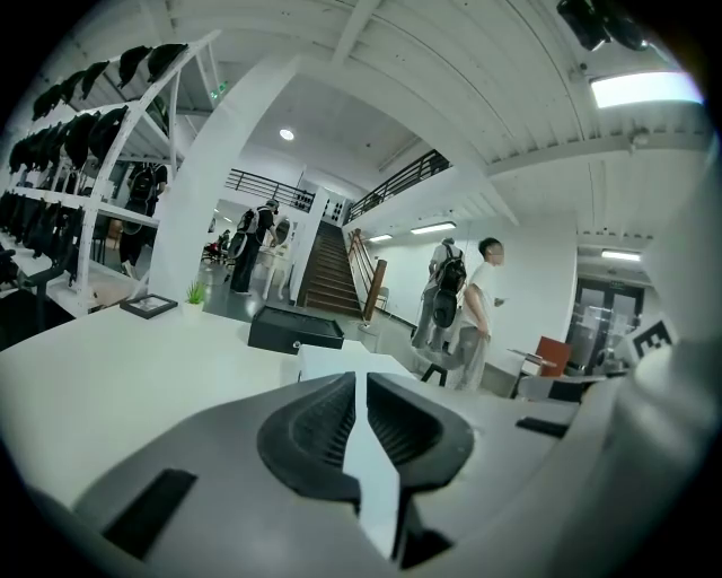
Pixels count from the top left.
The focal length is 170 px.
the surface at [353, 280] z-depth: 470.3 centimetres
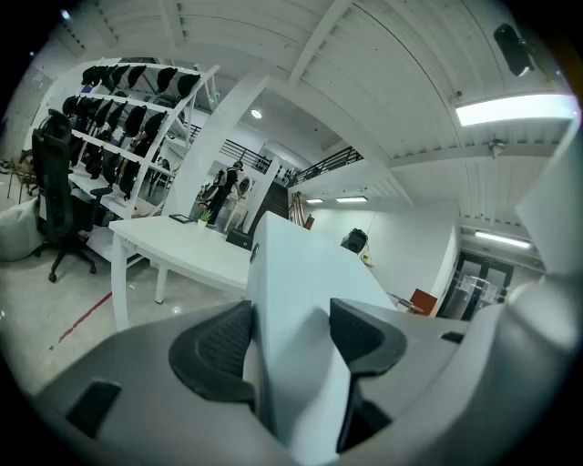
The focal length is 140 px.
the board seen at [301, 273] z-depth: 12.2 centimetres
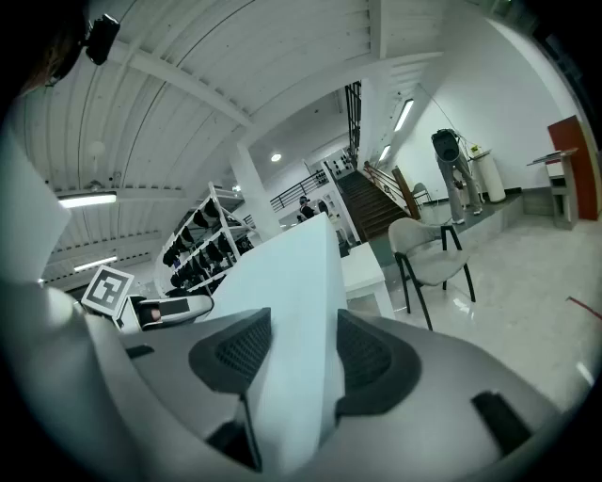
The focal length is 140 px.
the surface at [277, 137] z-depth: 593.7 centimetres
